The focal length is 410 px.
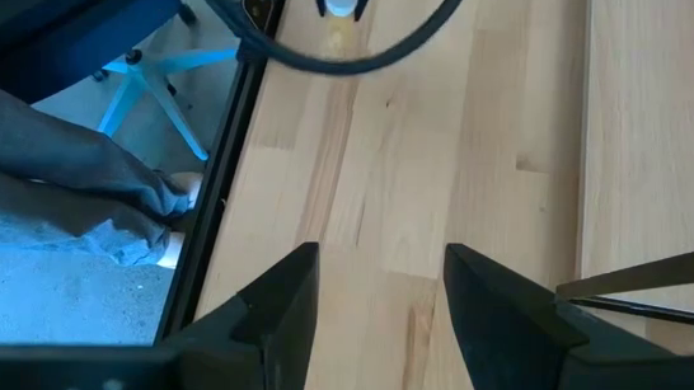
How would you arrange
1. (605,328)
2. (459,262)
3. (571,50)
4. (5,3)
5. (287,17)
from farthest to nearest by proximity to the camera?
(5,3) → (287,17) → (571,50) → (459,262) → (605,328)

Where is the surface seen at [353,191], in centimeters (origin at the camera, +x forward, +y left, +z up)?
(34.7, -0.6, 0.3)

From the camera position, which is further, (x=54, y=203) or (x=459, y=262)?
(x=54, y=203)

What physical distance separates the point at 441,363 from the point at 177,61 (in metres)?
1.170

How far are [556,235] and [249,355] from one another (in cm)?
30.6

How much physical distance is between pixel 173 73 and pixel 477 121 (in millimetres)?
1096

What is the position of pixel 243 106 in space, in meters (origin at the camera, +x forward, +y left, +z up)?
(0.391, 0.100, 0.085)

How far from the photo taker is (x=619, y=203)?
26.4 cm

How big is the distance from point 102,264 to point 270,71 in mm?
1140

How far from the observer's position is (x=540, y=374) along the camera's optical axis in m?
0.064

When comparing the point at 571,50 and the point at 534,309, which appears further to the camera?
the point at 571,50

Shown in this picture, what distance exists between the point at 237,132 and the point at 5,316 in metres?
1.372

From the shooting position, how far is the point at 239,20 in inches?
14.37

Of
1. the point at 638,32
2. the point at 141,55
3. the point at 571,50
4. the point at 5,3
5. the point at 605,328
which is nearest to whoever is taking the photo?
the point at 605,328

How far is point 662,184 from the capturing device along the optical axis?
263 millimetres

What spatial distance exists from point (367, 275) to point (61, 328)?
1.287 meters

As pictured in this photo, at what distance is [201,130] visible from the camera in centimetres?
125.5

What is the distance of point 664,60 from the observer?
11.26 inches

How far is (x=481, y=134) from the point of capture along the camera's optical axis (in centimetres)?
34.1

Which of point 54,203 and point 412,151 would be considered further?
point 54,203

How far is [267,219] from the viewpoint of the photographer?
355 millimetres

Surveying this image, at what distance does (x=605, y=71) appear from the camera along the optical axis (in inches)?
11.46

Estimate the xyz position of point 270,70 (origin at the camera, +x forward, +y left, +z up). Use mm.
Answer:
(399, 75, 122)
